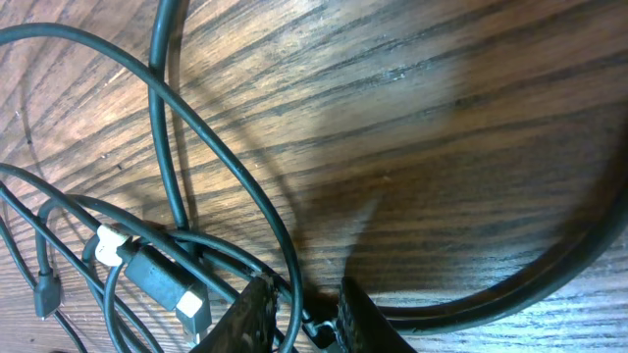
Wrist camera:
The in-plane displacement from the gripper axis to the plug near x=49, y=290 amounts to 5.9 in left and 2.5 in down.
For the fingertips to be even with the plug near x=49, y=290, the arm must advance 2.5 in.
